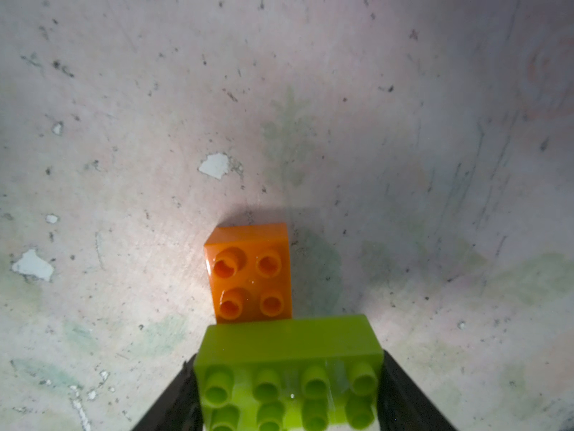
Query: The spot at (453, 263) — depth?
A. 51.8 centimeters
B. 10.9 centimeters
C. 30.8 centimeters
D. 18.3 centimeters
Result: B
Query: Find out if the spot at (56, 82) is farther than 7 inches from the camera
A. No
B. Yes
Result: A
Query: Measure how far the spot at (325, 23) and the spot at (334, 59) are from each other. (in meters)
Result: 0.010 meters
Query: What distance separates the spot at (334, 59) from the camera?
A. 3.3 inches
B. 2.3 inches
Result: A
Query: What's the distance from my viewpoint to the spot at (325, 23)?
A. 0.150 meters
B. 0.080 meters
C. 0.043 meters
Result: B
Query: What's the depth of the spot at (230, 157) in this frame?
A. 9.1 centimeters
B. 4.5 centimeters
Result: A
